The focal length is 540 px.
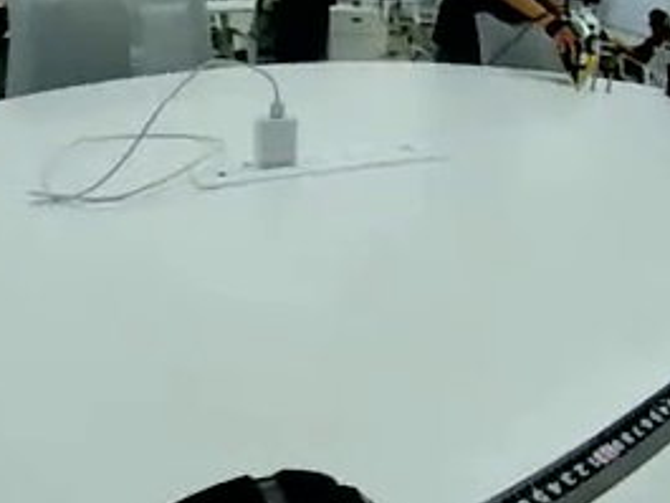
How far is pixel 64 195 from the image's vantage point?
48.2 cm

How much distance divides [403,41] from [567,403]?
5.616m

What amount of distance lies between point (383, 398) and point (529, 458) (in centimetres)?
8.5

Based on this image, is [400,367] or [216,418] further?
[400,367]

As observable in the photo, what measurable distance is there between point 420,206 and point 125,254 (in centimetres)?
27.0

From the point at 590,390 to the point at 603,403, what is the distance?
12 millimetres

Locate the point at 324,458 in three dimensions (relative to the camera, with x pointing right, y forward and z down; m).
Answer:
(-0.004, 0.239, 0.097)

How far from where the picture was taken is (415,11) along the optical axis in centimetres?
550.1

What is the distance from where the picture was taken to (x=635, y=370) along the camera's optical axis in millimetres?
307

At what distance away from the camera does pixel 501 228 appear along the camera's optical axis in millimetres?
471

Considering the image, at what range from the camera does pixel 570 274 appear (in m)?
0.410

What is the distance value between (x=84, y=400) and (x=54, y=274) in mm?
143

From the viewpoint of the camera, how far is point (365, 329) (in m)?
0.329

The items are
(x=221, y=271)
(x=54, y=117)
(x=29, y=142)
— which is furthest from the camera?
(x=54, y=117)

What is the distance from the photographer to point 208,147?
0.611 metres

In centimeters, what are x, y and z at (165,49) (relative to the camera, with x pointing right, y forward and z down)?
(-35.2, 103.7, -43.3)

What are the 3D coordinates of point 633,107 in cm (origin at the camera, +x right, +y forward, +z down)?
(77.4, 120.6, -38.7)

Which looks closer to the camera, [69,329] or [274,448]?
[274,448]

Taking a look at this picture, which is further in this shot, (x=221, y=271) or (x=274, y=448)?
(x=221, y=271)

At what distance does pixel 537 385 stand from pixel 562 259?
0.175 m

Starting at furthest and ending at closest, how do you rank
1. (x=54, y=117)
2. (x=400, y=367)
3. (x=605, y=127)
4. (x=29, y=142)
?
(x=605, y=127), (x=54, y=117), (x=29, y=142), (x=400, y=367)

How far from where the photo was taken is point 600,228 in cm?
49.5

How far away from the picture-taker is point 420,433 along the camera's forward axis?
0.256 meters
